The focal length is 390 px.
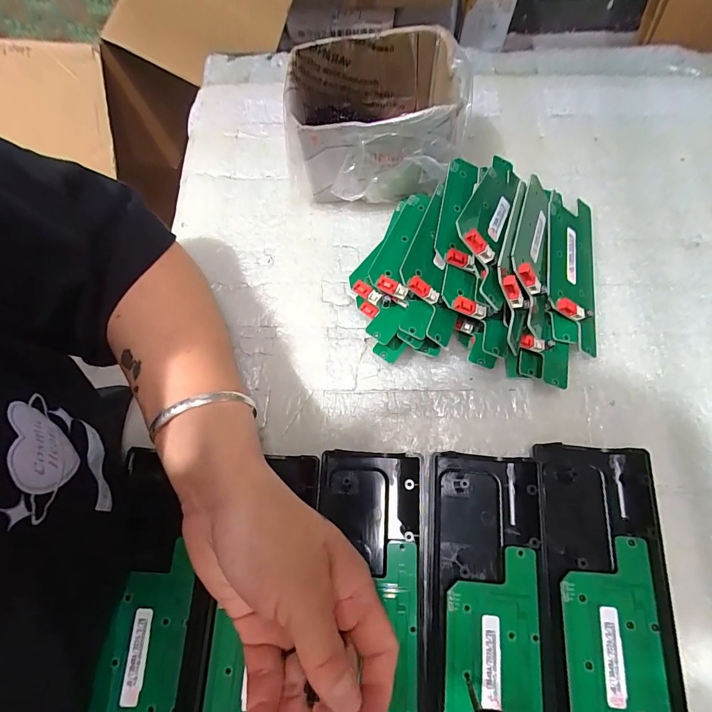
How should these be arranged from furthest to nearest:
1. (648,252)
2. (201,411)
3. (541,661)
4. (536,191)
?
(648,252)
(536,191)
(541,661)
(201,411)

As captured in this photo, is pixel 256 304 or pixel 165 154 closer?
pixel 256 304

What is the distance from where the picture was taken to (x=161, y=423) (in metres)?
0.206

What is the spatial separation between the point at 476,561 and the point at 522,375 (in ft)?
0.428

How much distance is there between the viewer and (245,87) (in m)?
0.381

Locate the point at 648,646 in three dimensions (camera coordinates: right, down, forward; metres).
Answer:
(0.170, 0.169, 0.226)

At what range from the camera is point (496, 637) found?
0.229 meters

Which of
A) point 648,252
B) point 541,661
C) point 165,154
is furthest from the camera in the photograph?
point 165,154

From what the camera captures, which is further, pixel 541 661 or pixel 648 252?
pixel 648 252

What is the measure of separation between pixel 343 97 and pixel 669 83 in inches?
12.83

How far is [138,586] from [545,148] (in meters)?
0.468

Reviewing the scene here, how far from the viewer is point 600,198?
0.339m

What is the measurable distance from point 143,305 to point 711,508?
390 mm

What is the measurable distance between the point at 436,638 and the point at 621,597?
0.114 metres

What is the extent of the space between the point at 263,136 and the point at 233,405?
0.281 m

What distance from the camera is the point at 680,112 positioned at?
0.365m

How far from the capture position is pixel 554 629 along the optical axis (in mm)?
229

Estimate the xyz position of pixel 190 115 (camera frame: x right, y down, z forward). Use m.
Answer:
(-0.162, -0.236, 0.380)

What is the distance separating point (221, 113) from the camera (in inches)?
14.73

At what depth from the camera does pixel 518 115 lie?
368 millimetres

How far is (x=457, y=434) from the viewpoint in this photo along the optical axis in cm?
27.6

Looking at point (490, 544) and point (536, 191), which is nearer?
point (490, 544)

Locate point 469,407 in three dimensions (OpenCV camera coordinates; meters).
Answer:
(0.083, 0.037, 0.283)
